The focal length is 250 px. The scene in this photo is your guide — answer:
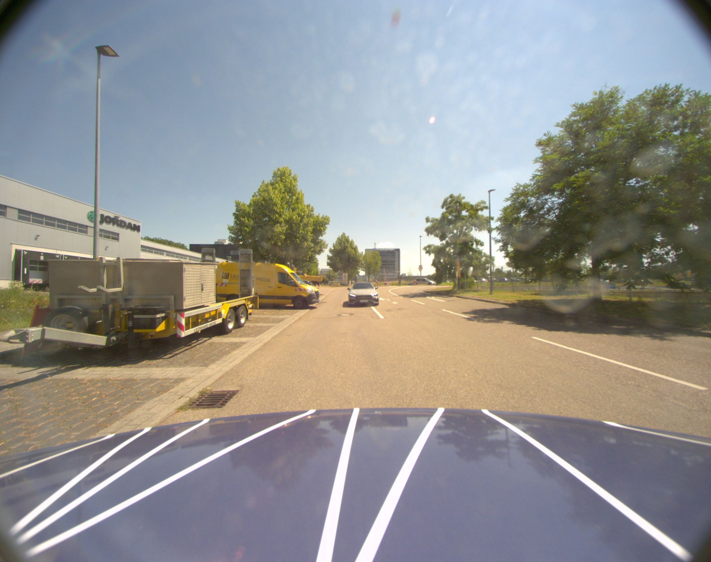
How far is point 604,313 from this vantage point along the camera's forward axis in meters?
8.92

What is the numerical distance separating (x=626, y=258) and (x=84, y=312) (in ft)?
50.0

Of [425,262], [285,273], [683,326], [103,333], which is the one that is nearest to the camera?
[103,333]

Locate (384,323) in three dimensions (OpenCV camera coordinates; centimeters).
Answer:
(107, 153, 974)

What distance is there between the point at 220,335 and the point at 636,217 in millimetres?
12680

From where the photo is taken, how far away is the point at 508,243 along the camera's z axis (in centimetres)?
1145

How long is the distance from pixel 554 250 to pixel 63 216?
46.2 metres

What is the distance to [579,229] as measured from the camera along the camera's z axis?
8.59 m

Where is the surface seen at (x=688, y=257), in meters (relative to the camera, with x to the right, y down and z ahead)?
(9.45, -0.74, 7.11)

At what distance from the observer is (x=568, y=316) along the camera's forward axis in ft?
29.9

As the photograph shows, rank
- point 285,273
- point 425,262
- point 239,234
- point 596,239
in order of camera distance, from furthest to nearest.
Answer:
point 425,262
point 239,234
point 285,273
point 596,239

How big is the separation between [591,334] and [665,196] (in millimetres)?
4878

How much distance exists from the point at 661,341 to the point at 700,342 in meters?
0.72

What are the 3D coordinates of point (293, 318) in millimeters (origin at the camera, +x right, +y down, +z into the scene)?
(-2919, 1587, 11492)

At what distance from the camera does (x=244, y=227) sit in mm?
14837

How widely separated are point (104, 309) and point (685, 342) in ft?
40.8

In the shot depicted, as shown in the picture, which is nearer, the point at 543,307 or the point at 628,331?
the point at 628,331

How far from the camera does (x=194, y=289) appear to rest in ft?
18.6

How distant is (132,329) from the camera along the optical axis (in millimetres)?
4685

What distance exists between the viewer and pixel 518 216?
456 inches

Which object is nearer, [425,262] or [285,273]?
[285,273]

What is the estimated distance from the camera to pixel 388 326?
8901mm

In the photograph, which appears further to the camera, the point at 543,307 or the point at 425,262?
the point at 425,262
